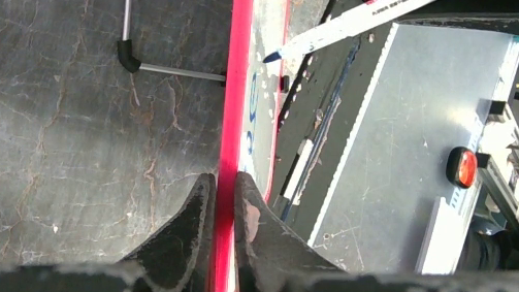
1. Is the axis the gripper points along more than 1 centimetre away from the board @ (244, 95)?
Yep.
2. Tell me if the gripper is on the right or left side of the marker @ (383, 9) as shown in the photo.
Left.
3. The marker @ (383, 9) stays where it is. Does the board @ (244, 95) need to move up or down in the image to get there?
Up.
